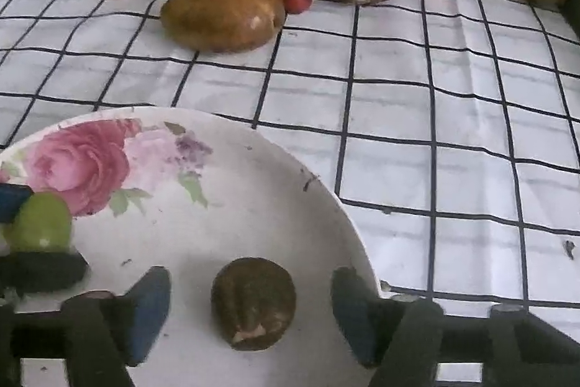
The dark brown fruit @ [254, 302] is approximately 31 millimetres in width.
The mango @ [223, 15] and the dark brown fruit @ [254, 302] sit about 162 millimetres from each other.
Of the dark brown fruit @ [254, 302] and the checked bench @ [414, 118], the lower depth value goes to the dark brown fruit.
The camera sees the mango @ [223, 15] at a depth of 253 millimetres.
